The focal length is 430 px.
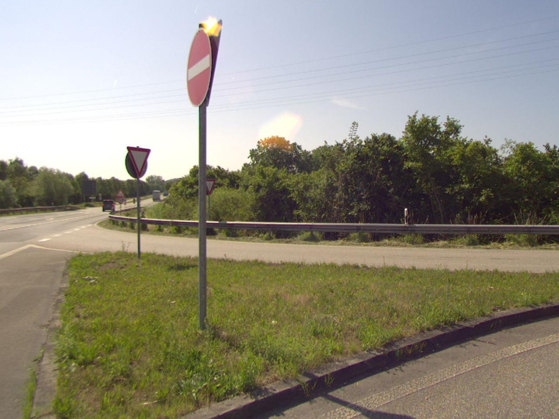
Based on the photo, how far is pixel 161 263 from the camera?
10116 millimetres

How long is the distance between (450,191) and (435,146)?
2.69 meters

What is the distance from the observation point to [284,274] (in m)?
8.44

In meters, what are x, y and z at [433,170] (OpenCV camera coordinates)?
(7.92, -1.91, 21.72)

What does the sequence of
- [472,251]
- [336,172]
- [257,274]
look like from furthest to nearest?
1. [336,172]
2. [472,251]
3. [257,274]

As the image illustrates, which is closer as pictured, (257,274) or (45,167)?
(257,274)

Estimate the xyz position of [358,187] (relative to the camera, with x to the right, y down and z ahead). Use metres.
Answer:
(4.08, -1.13, 22.15)

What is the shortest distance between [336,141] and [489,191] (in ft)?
27.7

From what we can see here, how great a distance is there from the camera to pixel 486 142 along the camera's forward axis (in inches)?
840

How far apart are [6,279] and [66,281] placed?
2116mm

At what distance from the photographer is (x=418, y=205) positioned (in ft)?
78.3

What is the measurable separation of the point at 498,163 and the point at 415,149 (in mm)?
4087

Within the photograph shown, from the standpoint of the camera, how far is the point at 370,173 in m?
23.8

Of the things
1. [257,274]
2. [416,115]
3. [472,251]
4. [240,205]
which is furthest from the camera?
[240,205]

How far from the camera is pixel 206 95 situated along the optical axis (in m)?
4.47

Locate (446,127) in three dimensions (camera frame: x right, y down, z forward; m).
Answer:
(8.15, -3.87, 20.62)

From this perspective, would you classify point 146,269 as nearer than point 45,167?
Yes

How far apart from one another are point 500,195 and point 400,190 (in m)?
5.09

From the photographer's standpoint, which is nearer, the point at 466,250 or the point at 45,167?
the point at 466,250

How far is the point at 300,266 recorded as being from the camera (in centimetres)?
954

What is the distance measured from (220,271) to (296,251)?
5.54 m

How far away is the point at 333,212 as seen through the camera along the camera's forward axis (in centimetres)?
2475

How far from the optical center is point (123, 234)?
2251 cm
